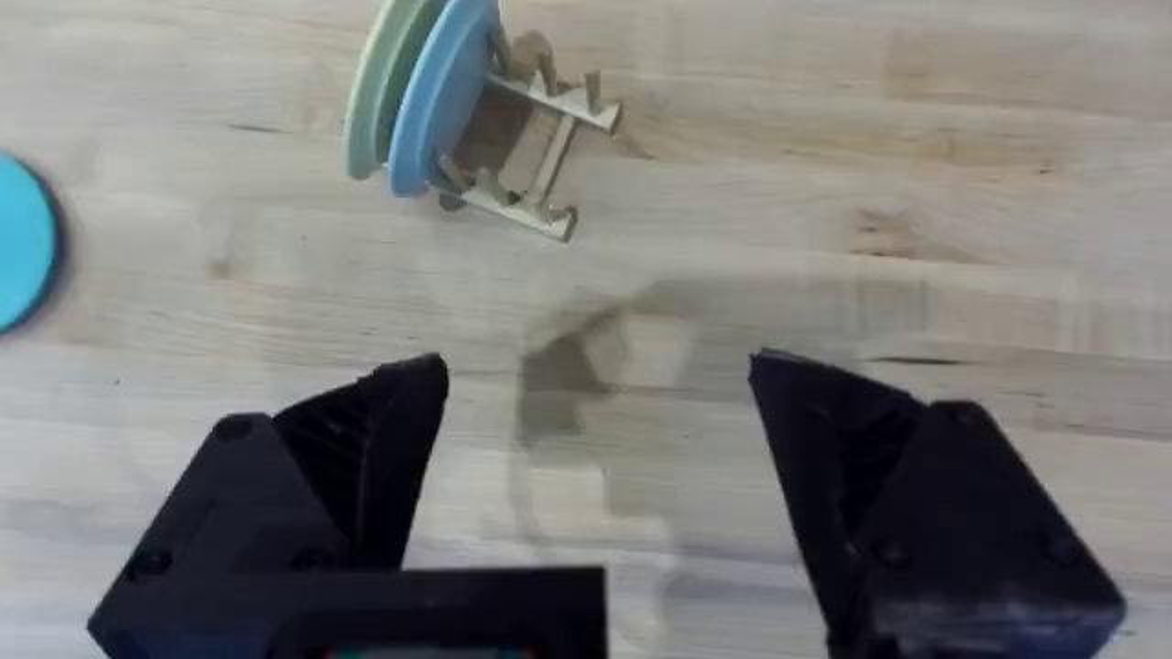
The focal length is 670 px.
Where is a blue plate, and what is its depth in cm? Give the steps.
Location: (26, 209)
Edge pixels: (29, 172), (29, 313)
Apparent size = 313 - 172 = 141 px
Actual size: about 8.2 cm
Depth = focal length * actual size / apparent size = 670 * 8.2 / 141 = 39.0 cm
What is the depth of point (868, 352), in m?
0.38
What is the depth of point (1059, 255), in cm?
38.2
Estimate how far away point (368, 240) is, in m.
0.39
